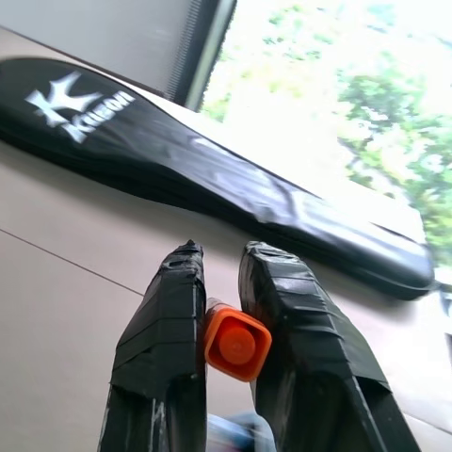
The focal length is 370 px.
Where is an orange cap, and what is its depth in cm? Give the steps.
Pixel: (236, 342)
Edges: (204, 329), (265, 357)
Span in the image = √((265 − 204)² + (357 − 329)²) = 67 px
Real span ≈ 1.2 cm
Distance = focal length × real span / span in the image = 370 × 1.2 / 67 = 6.6 cm
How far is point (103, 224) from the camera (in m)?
0.395
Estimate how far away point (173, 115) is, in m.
0.556
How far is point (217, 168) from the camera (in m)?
0.450
